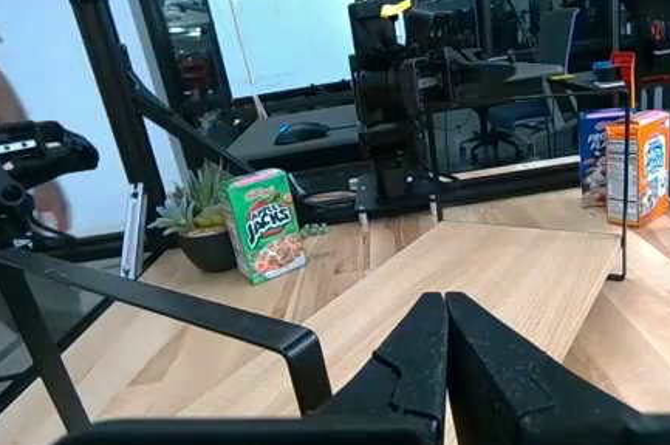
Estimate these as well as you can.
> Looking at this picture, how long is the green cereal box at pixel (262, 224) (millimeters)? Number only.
129
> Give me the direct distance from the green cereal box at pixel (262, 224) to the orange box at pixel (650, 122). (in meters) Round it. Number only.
0.46
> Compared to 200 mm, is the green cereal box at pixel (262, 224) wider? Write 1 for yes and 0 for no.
0
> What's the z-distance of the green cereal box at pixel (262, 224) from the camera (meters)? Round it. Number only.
0.59
